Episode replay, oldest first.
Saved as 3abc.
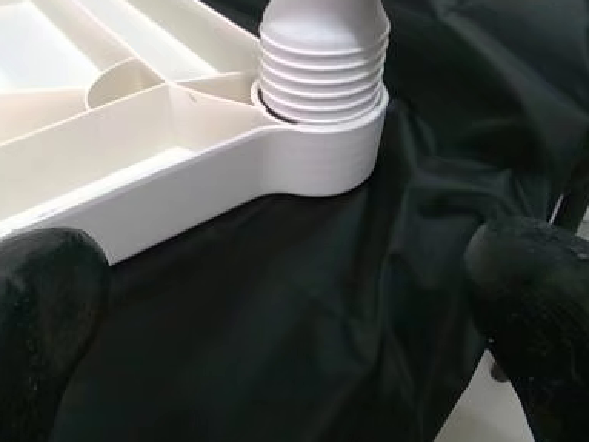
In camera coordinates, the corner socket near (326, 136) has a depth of 0.216 m.
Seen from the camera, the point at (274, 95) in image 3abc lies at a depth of 0.222 m.
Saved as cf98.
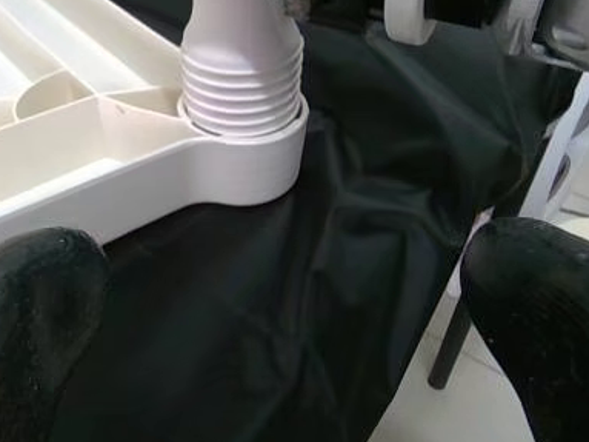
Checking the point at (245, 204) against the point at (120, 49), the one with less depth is the point at (245, 204).
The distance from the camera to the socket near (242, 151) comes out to 0.220 m.
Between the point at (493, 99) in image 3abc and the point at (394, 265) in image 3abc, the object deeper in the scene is the point at (493, 99) in image 3abc.
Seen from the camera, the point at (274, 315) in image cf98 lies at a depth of 0.200 m.
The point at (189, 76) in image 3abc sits 0.270 m from the camera.
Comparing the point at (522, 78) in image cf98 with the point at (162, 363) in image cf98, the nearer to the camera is the point at (162, 363) in image cf98.
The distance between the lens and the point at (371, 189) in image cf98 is 0.249 m.
